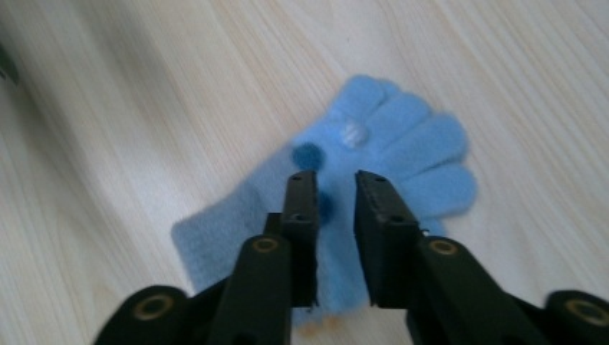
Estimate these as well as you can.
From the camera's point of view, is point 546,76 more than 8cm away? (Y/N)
Y
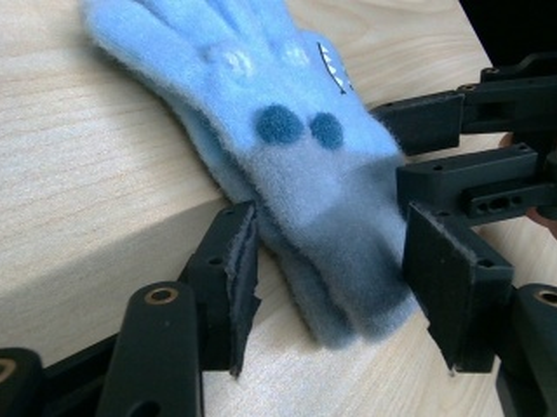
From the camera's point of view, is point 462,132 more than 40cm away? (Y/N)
N
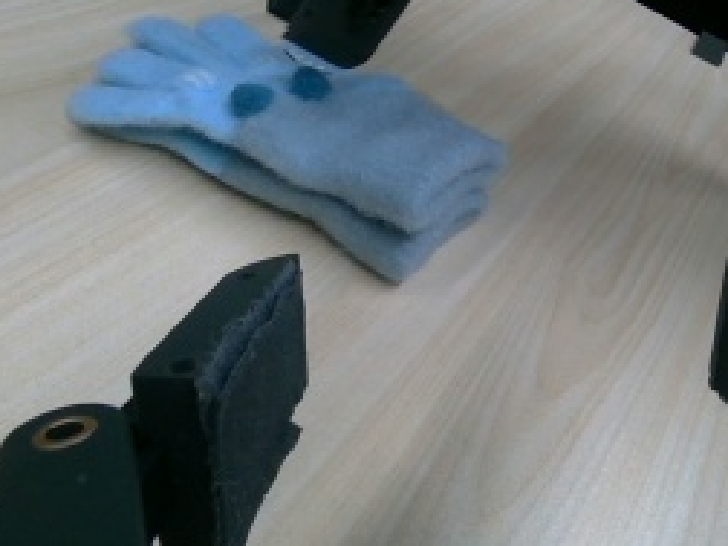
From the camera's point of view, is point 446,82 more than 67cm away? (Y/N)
N
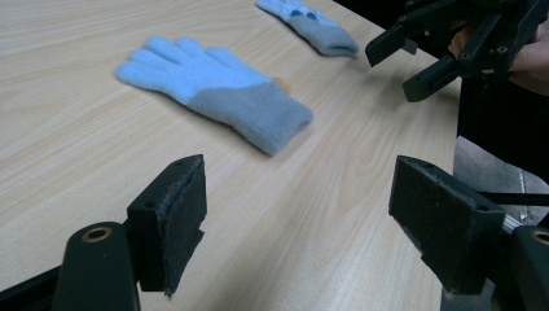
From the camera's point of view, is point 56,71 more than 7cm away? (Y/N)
Y
